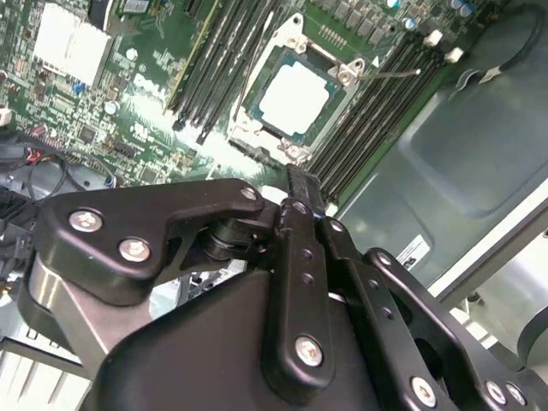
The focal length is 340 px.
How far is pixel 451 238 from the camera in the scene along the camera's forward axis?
180mm

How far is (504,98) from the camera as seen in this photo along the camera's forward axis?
0.199m

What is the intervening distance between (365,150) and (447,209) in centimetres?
10.6

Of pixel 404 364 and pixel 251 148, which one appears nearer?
pixel 404 364

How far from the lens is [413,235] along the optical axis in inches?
8.28

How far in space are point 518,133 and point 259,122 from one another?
172 mm

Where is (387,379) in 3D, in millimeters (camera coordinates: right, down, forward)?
(23, 35, 67)

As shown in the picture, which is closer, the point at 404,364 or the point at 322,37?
the point at 404,364

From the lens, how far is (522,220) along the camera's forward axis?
0.146 meters

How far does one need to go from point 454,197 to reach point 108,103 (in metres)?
0.259

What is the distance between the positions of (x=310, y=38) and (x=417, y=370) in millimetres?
237

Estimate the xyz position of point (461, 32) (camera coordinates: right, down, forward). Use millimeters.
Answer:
(139, -125, 246)

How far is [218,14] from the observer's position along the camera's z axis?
0.785ft

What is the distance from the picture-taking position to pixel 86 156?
29.1cm

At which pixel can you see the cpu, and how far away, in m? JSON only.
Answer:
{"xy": [294, 96], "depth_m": 0.259}

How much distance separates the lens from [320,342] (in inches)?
2.55

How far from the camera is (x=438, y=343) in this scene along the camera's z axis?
97 millimetres

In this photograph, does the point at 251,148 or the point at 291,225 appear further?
the point at 251,148
